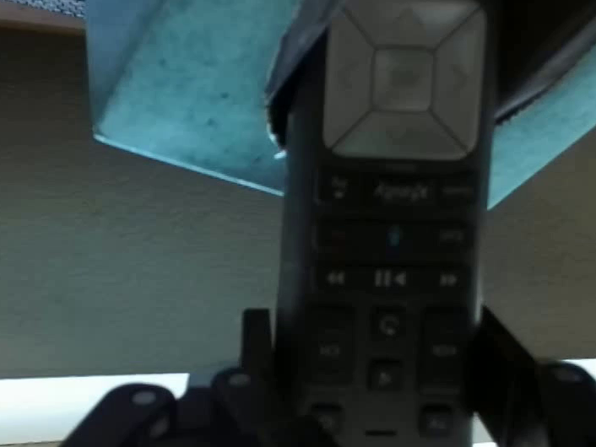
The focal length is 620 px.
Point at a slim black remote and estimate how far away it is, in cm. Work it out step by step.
Pixel: (391, 117)
Edge pixels: (283, 212), (481, 222)
Span in the image = sqrt((481 - 283)^2 + (222 - 212)^2) = 198 px
Physical span ≈ 4.4 cm
Distance from the camera = focal length * physical span / span in the image = 620 * 4.4 / 198 = 13.8 cm
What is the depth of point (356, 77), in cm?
13.3
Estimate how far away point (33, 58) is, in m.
0.276
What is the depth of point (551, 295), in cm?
34.4
